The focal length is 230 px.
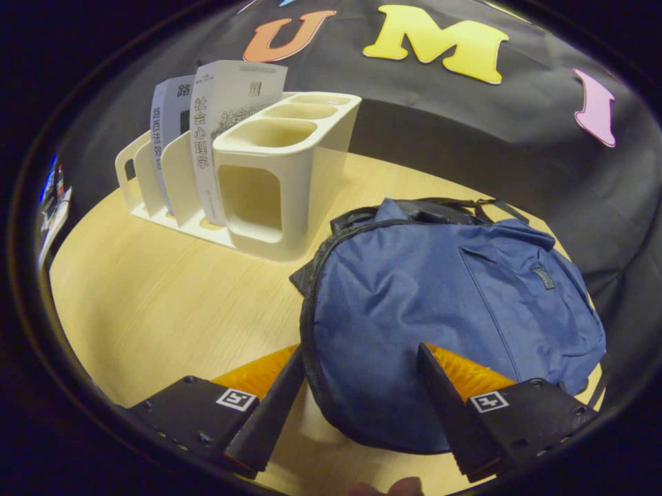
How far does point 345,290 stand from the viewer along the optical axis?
0.197 m

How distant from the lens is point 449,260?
0.719ft

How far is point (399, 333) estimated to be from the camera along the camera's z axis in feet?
0.540

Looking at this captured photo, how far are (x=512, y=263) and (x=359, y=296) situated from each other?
209 mm

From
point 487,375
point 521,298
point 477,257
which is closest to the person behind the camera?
point 487,375

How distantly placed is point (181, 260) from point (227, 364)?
0.171 m

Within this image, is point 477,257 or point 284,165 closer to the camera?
point 284,165

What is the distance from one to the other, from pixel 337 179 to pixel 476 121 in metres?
0.414

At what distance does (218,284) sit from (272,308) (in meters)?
0.075

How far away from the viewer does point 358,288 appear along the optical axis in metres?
0.197

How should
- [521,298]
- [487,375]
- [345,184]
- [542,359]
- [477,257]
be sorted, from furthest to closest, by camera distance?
[345,184], [477,257], [521,298], [542,359], [487,375]

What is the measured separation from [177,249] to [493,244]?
0.430 meters

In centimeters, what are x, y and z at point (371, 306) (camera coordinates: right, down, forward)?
(3.4, 5.6, 18.5)

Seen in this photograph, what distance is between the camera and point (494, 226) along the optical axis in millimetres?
248

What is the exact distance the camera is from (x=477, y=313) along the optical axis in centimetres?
16.7

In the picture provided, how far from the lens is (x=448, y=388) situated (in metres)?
0.075

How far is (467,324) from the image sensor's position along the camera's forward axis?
0.162 meters

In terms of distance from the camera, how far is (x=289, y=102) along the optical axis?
25.3 centimetres

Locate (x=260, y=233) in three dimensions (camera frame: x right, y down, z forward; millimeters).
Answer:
(-79, -20, 246)

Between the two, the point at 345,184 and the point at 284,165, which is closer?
the point at 284,165

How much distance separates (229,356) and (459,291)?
0.752 feet

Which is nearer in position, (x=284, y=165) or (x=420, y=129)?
(x=284, y=165)

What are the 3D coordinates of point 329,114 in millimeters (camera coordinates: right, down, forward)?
(-9, -209, 263)
